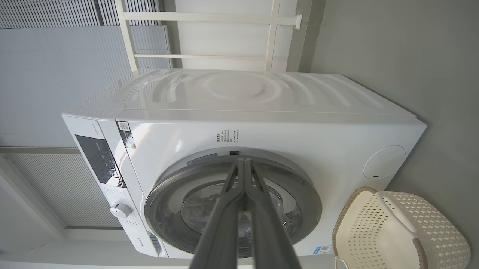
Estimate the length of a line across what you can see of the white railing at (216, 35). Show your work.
Actual size: about 74.5 cm
Edge pixels: (122, 35), (275, 35)
Size in the image = 275 - 122 = 153 px
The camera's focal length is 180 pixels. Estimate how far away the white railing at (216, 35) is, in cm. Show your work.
Distance = focal length * actual size / size in the image = 180 * 74.5 / 153 = 87.6 cm
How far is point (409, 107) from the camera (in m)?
0.423
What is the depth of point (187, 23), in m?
0.944
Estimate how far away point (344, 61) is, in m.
0.675
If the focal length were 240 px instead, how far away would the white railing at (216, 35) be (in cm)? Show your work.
Distance = focal length * actual size / size in the image = 240 * 74.5 / 153 = 116.9 cm
